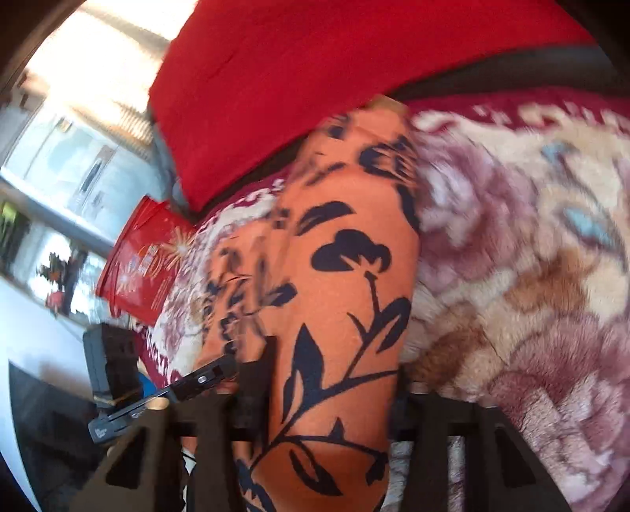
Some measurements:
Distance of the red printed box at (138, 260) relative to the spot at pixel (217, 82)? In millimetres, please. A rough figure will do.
459 mm.
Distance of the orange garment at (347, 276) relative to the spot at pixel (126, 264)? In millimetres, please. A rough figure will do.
617 mm.
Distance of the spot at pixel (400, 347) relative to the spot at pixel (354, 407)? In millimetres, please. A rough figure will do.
28 mm.
